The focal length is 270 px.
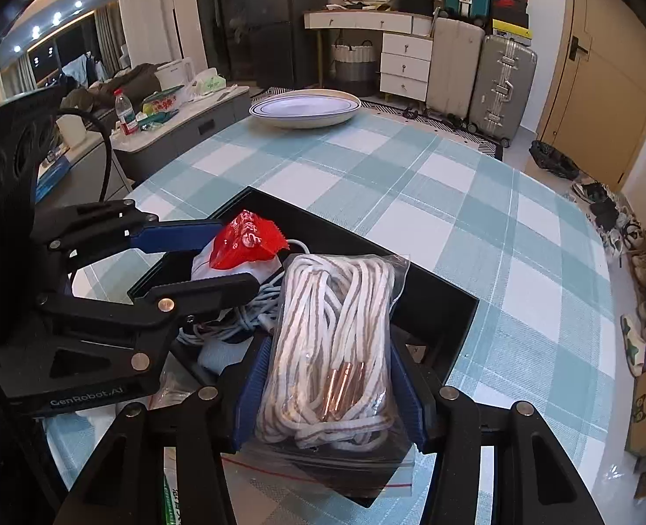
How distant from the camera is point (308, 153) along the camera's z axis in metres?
0.360

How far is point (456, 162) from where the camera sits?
0.350 m

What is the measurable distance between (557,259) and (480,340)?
178mm

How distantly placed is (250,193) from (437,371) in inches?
6.72

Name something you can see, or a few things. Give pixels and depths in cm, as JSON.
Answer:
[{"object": "packet", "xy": [246, 236], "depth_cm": 13.1}, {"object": "box", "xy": [447, 319], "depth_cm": 14.7}]

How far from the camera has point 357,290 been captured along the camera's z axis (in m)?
0.121

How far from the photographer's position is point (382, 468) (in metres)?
0.078

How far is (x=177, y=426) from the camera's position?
6.2 centimetres

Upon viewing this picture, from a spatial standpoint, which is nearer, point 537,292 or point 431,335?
point 431,335

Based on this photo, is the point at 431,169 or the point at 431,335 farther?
the point at 431,169

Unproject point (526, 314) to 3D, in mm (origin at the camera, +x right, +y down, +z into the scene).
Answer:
(192, 46, 195)

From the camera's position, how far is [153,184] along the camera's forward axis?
1.131ft

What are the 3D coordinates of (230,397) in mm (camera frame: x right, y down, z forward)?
(-30, 43, 74)

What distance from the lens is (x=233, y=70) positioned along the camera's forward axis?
2.209m

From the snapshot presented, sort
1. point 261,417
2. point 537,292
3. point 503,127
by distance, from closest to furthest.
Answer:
point 261,417 → point 537,292 → point 503,127

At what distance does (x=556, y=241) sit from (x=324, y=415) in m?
0.357

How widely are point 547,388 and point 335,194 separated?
0.295 meters

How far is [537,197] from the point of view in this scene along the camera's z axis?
308 mm
